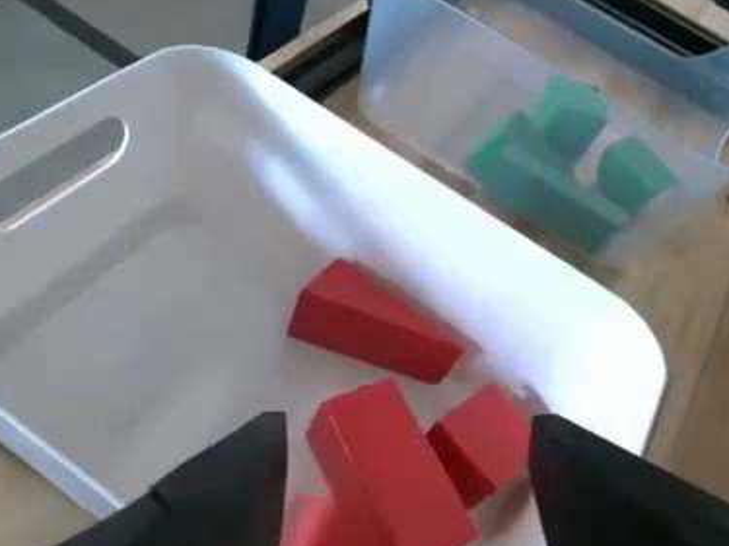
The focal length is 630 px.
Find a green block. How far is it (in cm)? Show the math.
Position in the image: (636, 175)
Edges: (607, 148), (652, 199)
Apparent size = √((652 - 607)² + (199 - 148)²) = 68 px
Actual size ≈ 3.3 cm
Distance from the camera = focal length × actual size / apparent size = 630 × 3.3 / 68 = 30.6 cm
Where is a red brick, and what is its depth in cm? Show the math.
Position in the image: (354, 319)
Edges: (301, 293), (462, 347)
Apparent size = √((462 - 301)² + (347 - 293)²) = 170 px
Actual size ≈ 6.4 cm
Distance from the camera = focal length × actual size / apparent size = 630 × 6.4 / 170 = 23.7 cm
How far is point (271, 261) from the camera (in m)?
0.270
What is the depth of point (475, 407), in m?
0.226
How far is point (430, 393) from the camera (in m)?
0.257
